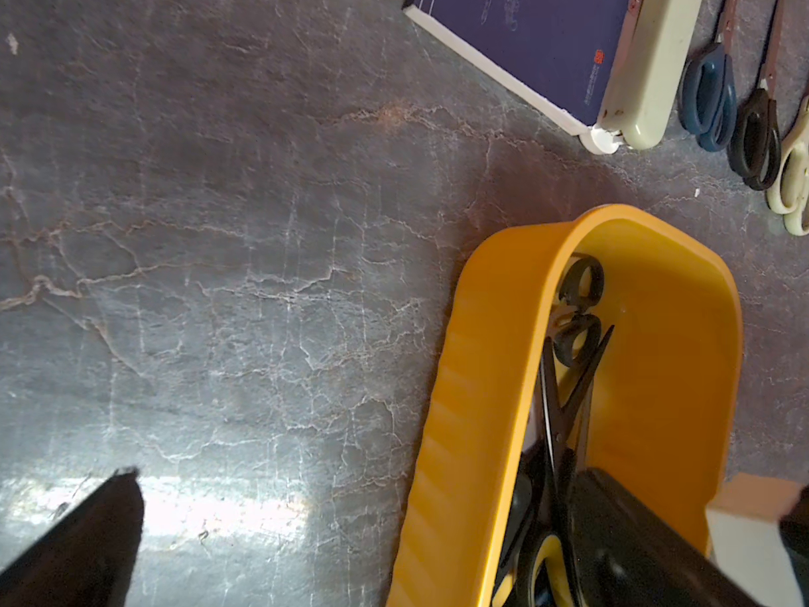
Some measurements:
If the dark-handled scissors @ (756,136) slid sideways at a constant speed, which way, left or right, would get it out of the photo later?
Left.
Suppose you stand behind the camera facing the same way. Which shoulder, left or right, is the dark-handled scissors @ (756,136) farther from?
Left.
